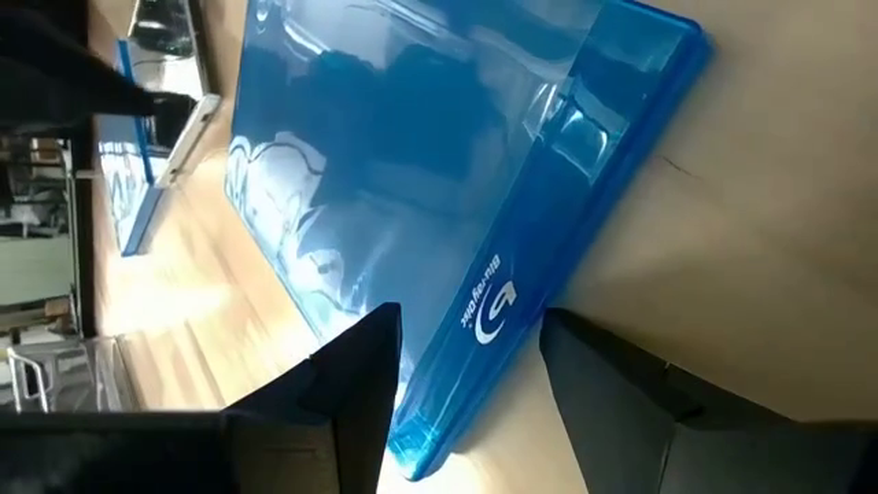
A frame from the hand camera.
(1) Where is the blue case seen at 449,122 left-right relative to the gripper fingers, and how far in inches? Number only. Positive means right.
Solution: -0.3
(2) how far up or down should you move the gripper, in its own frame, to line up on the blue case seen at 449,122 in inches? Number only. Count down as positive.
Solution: -1.9
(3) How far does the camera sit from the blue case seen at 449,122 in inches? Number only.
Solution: 4.6
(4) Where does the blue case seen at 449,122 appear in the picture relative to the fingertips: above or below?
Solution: above
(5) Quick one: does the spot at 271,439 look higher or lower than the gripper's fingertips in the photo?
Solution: lower
